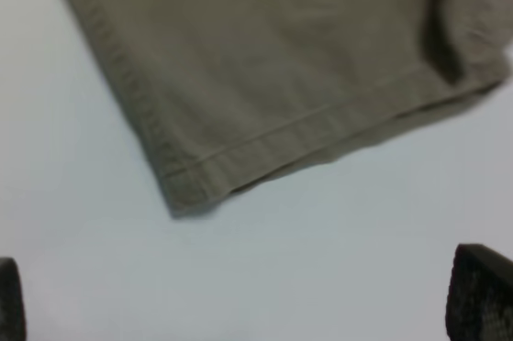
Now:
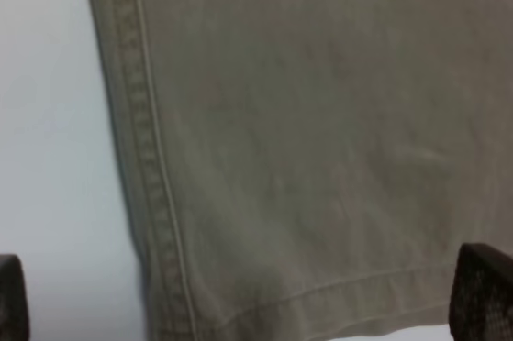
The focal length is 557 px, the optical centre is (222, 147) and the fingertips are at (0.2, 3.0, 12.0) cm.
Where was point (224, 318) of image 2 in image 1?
[204, 155]
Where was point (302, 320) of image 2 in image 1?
[266, 154]
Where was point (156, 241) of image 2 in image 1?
[141, 112]
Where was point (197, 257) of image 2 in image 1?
[172, 116]
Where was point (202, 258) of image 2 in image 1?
[176, 117]
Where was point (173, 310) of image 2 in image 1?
[166, 156]
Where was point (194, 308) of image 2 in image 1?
[180, 150]
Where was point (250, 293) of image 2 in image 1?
[219, 138]
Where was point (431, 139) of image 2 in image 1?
[315, 0]
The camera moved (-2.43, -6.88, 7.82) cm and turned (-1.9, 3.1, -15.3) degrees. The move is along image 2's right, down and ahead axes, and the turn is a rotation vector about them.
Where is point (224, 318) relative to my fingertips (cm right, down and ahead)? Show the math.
Match in image 1: (204, 155)
Lens distortion: small
With the camera's turn undone = (204, 155) rotated by (1.9, -3.1, 15.3) degrees = (175, 128)
Shift in y = 128 - 318 = -190 px
Pixels from centre = 128 - 147 = -19 px
Depth = (focal length · move down - pixels from centre · move ahead) / shift = (557 · (-6.88) - (-19) · 7.82) / (-190) = (-3832.16 - (-148.58)) / (-190) = -3683.58 / (-190) = 19.4 cm
Right of the camera = (x - centre x) · depth / focal length = (224 - 222) · 19.4 / 557 = 0.1 cm
Down from the camera = (y - centre y) · depth / focal length = (318 - 147) · 19.4 / 557 = 6.0 cm
Offset = (right, down, depth) - fingertips = (0.1, 6.0, 19.4) - (0.2, 3.0, 12.0) = (-0.1, 3.0, 7.4) cm
If I closed now, would that point be between the fingertips? no
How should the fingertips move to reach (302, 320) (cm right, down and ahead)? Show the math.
Match in image 1: (266, 154)
Lens distortion: small
With the camera's turn undone = (266, 154) rotated by (1.9, -3.1, 15.3) degrees = (235, 143)
Shift in y = 143 - 320 = -177 px
Pixels from centre = 143 - 147 = -4 px
Depth = (focal length · move down - pixels from centre · move ahead) / shift = (557 · (-6.88) - (-4) · 7.82) / (-177) = (-3832.16 - (-31.28)) / (-177) = -3800.88 / (-177) = 21.5 cm
Right of the camera = (x - centre x) · depth / focal length = (302 - 222) · 21.5 / 557 = 3.1 cm
Down from the camera = (y - centre y) · depth / focal length = (320 - 147) · 21.5 / 557 = 6.7 cm
Offset = (right, down, depth) - fingertips = (3.1, 6.7, 21.5) - (0.2, 3.0, 12.0) = (2.9, 3.7, 9.5) cm
If I closed now, would that point be between the fingertips? no
